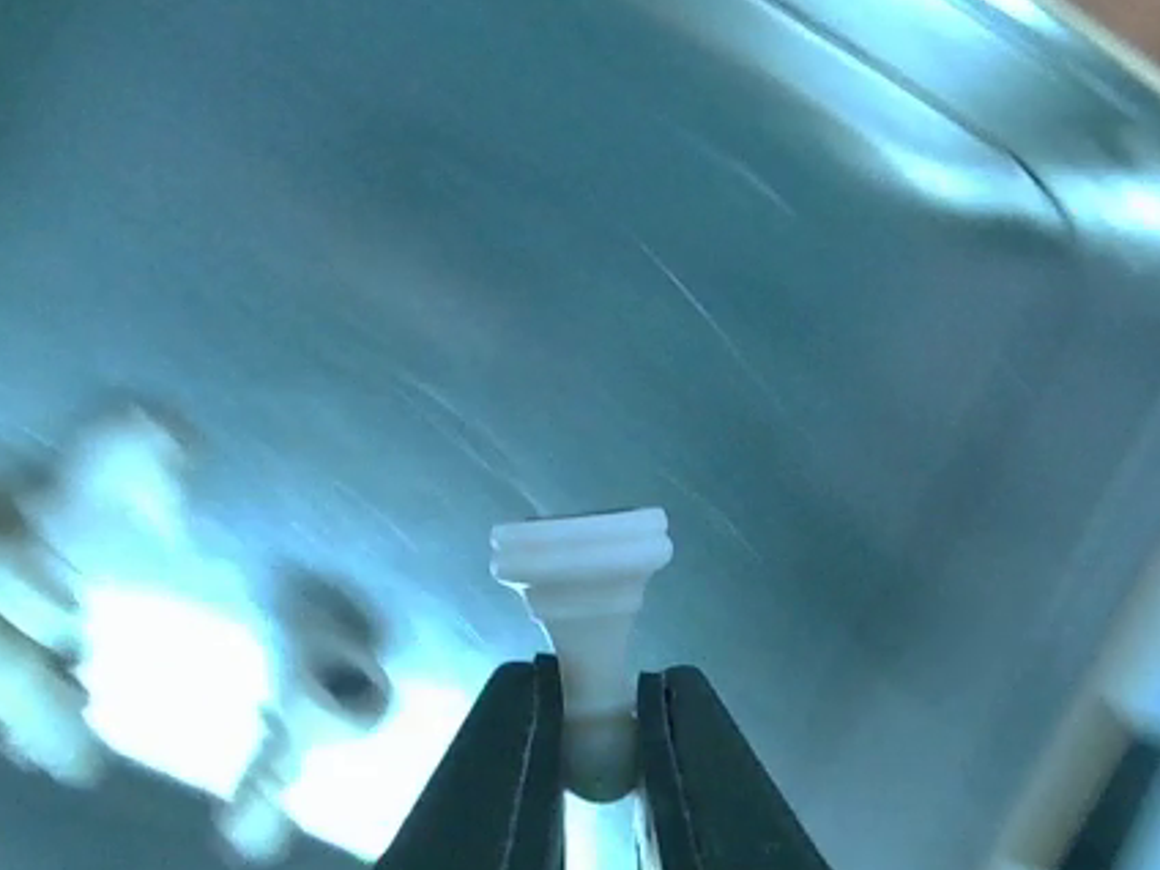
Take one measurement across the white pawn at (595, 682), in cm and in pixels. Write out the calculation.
Physical size ≈ 2.3 cm
Edges: (578, 518), (608, 799)
Apparent size = √((608 − 578)² + (799 − 518)²) = 283 px
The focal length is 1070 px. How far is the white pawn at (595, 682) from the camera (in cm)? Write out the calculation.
Distance from the camera = focal length × physical size ÷ apparent size = 1070 × 2.3 ÷ 283 = 8.7 cm
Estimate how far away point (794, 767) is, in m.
0.18
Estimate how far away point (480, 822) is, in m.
0.07
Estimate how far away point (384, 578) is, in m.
0.17
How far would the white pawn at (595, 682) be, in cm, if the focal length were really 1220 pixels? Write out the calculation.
Distance from the camera = focal length × physical size ÷ apparent size = 1220 × 2.3 ÷ 283 = 9.9 cm
